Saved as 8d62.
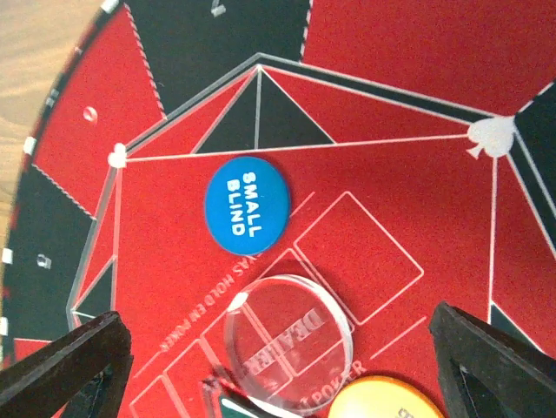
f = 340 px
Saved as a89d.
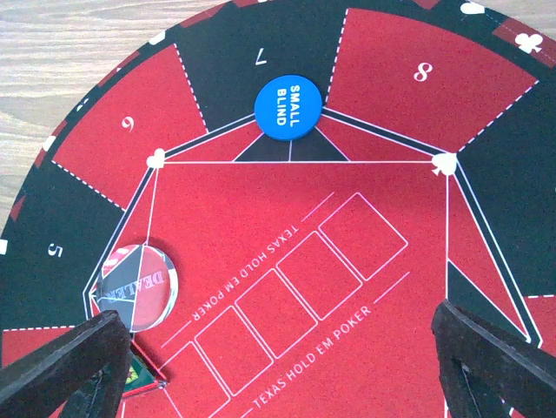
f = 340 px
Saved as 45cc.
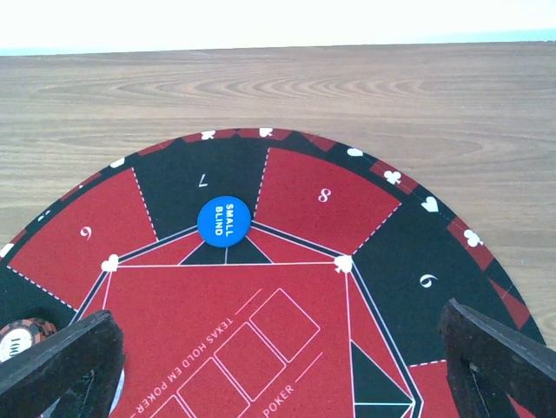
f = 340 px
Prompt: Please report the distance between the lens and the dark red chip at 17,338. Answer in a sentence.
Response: The range from the camera to the dark red chip at 17,338 is 26.4 centimetres.

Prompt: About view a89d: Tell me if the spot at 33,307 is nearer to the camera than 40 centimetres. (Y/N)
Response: Y

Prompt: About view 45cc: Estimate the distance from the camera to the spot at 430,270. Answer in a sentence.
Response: The distance between the lens and the spot at 430,270 is 27.3 centimetres.

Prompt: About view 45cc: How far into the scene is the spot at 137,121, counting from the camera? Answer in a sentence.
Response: The spot at 137,121 appears at a camera distance of 36.8 centimetres.

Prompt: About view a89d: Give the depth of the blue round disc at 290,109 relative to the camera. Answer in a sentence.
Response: Looking through the camera, the blue round disc at 290,109 is about 23.9 centimetres away.

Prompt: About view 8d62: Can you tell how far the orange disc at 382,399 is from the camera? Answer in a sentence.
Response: The orange disc at 382,399 lies at roughly 13.2 centimetres from the camera.

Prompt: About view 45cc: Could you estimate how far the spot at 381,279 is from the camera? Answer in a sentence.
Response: In camera coordinates, the spot at 381,279 has a depth of 27.3 centimetres.

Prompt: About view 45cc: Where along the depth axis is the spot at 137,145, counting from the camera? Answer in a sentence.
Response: The estimated depth of the spot at 137,145 from the camera is 35.5 centimetres.

